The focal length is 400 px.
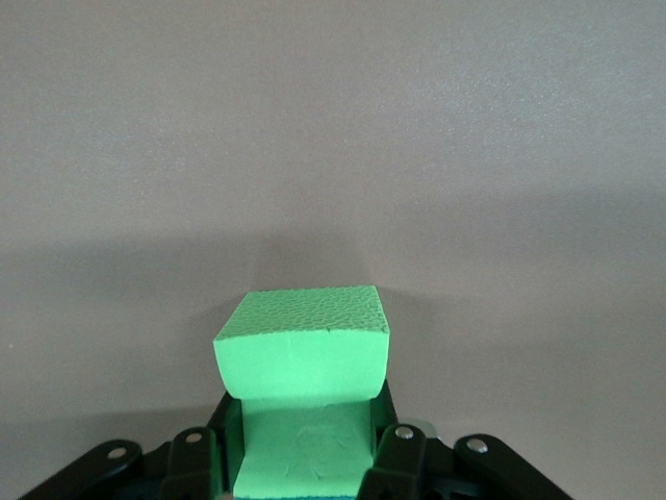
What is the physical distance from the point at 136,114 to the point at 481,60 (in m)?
0.151

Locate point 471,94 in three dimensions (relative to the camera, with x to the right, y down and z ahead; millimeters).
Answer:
(59, -68, 174)

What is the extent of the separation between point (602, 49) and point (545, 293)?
0.356 ft

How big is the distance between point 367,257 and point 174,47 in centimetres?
12.4

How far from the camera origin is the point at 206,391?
198 millimetres

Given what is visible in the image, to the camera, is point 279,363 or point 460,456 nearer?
point 460,456

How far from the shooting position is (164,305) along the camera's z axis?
0.191 meters

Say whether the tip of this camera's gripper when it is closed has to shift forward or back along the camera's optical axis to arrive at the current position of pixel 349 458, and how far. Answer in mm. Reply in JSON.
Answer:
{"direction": "back", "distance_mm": 29}

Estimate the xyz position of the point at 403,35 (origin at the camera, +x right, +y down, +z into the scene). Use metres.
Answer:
(0.029, -0.092, 0.170)

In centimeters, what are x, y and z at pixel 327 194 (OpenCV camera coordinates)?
(-0.4, -2.6, 18.2)

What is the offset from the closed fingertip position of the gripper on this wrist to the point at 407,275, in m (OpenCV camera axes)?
(0.044, -0.049, 0.024)

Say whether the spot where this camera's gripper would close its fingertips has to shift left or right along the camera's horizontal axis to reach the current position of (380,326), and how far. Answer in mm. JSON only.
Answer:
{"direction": "right", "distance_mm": 26}

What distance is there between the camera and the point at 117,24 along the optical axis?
17.0cm

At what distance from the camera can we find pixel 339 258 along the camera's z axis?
0.614ft

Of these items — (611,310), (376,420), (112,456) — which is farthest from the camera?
(611,310)

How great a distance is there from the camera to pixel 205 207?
0.183 meters

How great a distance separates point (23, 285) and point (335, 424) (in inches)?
6.48

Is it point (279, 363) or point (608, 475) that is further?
point (608, 475)

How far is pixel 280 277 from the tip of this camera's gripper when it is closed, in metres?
0.056

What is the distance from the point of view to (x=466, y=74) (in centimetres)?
17.3

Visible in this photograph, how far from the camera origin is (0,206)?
0.184m

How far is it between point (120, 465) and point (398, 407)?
0.434ft

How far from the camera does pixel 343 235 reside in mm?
185

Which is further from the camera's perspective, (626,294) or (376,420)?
(626,294)

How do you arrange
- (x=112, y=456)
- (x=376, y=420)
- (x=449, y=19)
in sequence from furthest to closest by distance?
1. (x=449, y=19)
2. (x=376, y=420)
3. (x=112, y=456)

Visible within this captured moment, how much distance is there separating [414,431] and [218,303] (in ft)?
0.369

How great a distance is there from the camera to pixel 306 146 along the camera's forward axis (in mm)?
178
